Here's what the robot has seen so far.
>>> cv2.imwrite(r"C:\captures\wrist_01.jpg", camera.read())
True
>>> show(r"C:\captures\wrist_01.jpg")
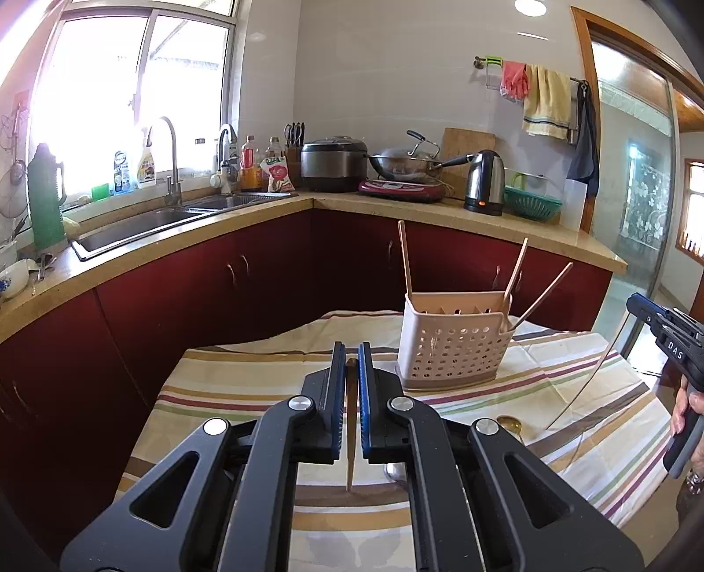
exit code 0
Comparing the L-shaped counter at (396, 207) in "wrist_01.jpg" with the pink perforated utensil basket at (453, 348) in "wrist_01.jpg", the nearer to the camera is the pink perforated utensil basket.
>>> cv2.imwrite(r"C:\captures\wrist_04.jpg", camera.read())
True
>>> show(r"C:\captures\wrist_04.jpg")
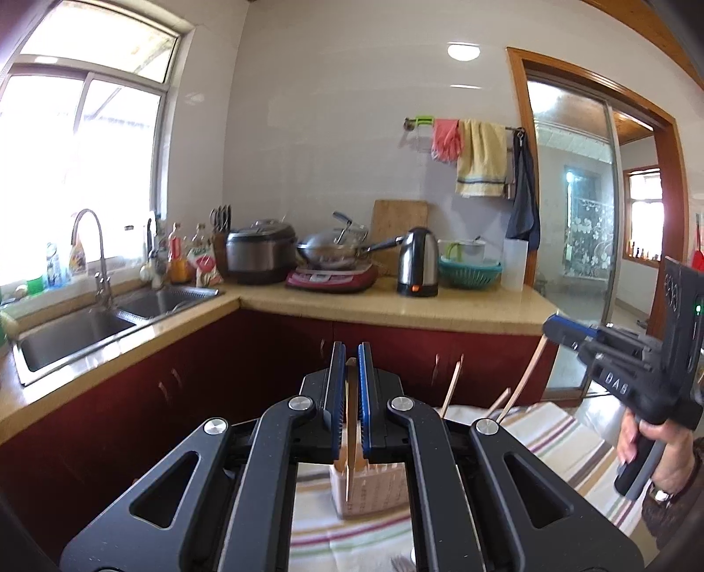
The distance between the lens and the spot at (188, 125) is 109.3 cm.
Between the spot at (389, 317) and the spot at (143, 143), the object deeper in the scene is the spot at (143, 143).
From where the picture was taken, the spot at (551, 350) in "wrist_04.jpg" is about 66.2 cm away.
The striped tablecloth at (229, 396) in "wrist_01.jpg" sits 36.1 cm from the camera.
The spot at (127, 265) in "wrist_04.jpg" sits 91.7 cm from the camera.
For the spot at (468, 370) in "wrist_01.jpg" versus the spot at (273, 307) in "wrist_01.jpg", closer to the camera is the spot at (468, 370) in "wrist_01.jpg".
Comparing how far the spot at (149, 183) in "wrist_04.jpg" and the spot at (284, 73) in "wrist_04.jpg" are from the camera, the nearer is the spot at (149, 183) in "wrist_04.jpg".
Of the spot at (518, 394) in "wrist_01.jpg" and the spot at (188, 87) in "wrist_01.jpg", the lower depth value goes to the spot at (518, 394) in "wrist_01.jpg".
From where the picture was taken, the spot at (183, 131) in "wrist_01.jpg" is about 96.3 cm away.
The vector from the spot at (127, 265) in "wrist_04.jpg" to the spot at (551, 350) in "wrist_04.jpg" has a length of 169.2 cm.
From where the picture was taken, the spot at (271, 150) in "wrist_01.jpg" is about 112.2 cm away.
